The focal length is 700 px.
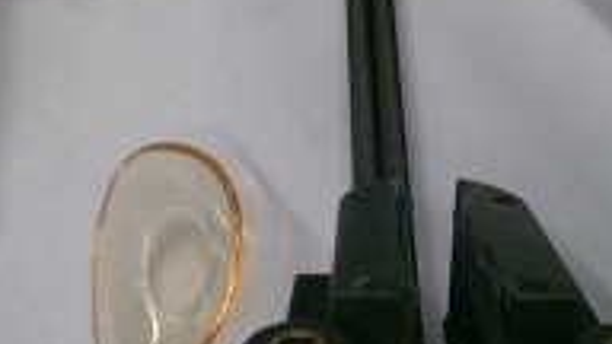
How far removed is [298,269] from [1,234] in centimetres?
5.7

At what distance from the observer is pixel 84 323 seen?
127 millimetres

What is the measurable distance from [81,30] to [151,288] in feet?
0.200

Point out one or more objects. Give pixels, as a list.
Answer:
- clear plastic spoon (167, 262)

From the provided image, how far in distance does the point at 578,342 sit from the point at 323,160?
0.244 feet

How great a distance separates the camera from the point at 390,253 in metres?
0.079

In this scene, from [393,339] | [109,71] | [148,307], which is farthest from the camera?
[109,71]

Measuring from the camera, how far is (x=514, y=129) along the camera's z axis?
0.134 meters

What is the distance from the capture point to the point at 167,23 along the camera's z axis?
150 mm

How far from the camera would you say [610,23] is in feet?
0.460

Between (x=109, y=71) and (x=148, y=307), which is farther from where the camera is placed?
(x=109, y=71)

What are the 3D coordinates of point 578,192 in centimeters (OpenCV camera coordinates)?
(5.2, 0.4, 12.8)

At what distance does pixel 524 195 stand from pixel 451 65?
0.031m

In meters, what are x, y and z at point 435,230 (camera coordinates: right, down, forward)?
(0.022, 0.010, 0.115)

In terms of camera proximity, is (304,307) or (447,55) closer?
(304,307)

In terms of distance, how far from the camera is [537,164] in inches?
5.14

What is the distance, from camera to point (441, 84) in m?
0.139

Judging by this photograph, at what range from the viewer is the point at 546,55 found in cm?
13.9
